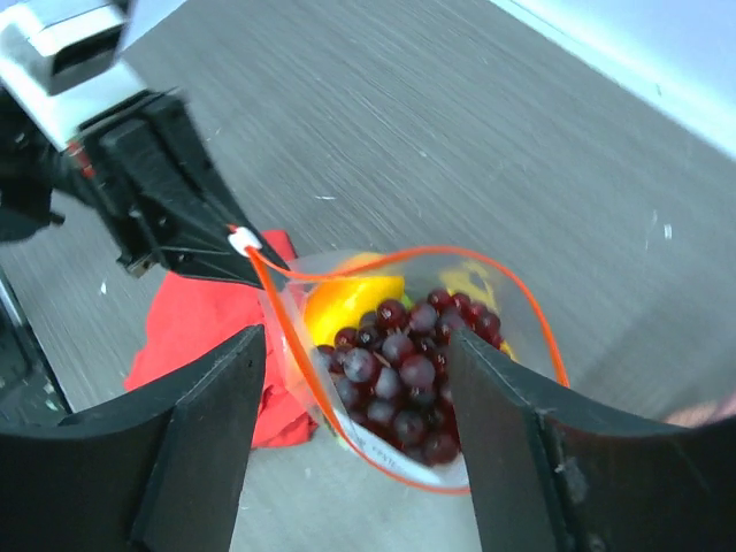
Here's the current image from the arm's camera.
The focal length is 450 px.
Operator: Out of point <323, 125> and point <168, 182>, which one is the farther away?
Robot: point <323, 125>
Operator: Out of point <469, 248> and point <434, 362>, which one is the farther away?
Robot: point <469, 248>
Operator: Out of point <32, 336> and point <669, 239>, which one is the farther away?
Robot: point <32, 336>
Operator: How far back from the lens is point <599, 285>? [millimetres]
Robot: approx. 435 millimetres
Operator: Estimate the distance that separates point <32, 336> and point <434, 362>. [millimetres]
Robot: approx. 519 millimetres
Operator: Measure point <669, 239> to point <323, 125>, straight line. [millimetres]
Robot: approx. 399 millimetres
